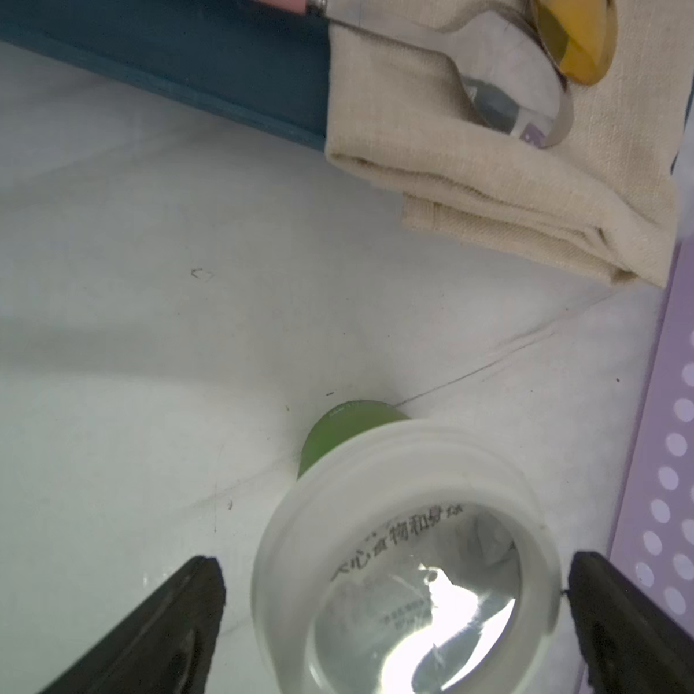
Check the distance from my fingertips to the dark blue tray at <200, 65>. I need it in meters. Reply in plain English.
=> The Euclidean distance from the gripper fingertips to the dark blue tray at <200, 65> is 0.138 m.
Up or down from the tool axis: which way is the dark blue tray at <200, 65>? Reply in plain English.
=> To aim directly at the dark blue tray at <200, 65>, the end effector must shift, in its own frame, up.
